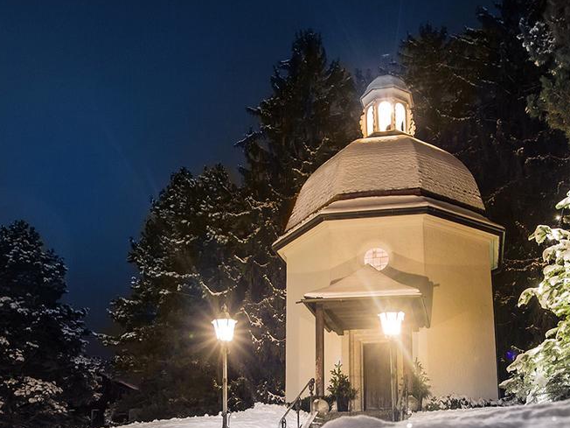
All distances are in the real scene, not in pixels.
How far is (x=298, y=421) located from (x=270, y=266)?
13.7 metres

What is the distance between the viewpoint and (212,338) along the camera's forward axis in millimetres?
29224

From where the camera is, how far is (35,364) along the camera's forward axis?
26268 millimetres

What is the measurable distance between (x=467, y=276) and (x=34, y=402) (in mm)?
17828

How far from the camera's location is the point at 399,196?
58.9ft

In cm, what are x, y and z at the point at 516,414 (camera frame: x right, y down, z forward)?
(84, 73, 215)

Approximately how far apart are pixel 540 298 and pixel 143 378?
26357 millimetres

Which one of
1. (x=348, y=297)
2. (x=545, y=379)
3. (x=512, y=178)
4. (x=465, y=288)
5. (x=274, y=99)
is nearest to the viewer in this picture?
(x=545, y=379)

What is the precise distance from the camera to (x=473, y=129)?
98.5 feet

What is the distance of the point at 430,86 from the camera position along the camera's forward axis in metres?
33.0

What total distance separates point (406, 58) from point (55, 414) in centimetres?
2448

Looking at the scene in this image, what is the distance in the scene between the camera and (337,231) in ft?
59.0

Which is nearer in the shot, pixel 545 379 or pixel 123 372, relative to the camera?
pixel 545 379

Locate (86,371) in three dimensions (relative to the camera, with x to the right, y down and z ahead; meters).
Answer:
(-8.73, 6.98, 27.56)

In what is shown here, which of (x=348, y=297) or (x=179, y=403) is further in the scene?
(x=179, y=403)

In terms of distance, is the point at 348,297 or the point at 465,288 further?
the point at 465,288

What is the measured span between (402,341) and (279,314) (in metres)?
12.6

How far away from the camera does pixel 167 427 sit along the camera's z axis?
57.0 ft

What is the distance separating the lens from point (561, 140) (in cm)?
2675

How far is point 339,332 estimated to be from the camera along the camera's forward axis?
56.2 ft

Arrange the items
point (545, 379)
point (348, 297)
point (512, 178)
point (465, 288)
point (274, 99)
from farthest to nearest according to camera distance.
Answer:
point (274, 99), point (512, 178), point (465, 288), point (348, 297), point (545, 379)

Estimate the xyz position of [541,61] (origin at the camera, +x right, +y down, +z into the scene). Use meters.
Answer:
(6.16, -3.63, 14.74)

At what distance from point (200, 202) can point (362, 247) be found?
1637 cm
